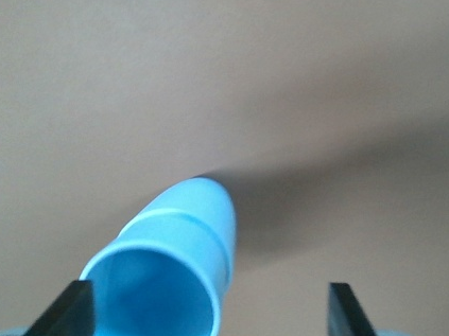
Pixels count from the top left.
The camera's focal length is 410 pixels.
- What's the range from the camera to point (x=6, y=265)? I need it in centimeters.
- 41.3 cm
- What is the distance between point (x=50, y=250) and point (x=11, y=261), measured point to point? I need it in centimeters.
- 4.4 cm
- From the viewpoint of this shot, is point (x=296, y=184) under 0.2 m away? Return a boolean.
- false
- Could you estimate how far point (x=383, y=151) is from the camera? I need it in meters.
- 0.332 m
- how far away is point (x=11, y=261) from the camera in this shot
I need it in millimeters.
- 411 mm
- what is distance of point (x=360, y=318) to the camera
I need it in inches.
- 4.9 in
